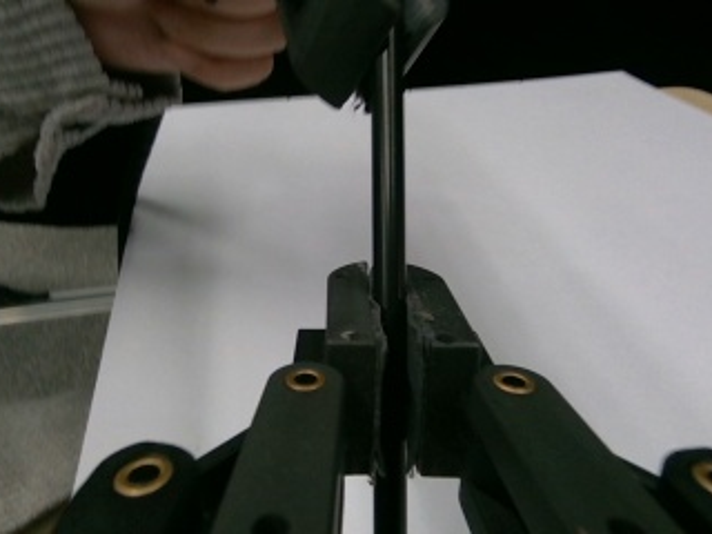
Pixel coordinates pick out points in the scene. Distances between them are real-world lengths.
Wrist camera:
- Let me check the distance from pixel column 546, row 87 to pixel column 310, row 366.
- Somewhere around 20.5 inches.
- How far off is pixel column 639, row 145 from whoever took this picture?
- The depth is 15.9 inches.
- Between pixel column 506, row 312 and pixel column 290, row 125, what's the distance?
- 10.7 inches
- If I'm looking through this camera, how far away is pixel column 290, row 125?
- 17.0 inches from the camera.
- Do you think pixel column 475, row 179 or pixel column 546, row 87 is closer to the camera?
- Pixel column 475, row 179, it seems.
- depth of pixel column 506, row 312
- It's about 9.8 inches away.
- From where this photo was taken, how far away is pixel column 27, row 265?
- Maybe 47.5 inches.
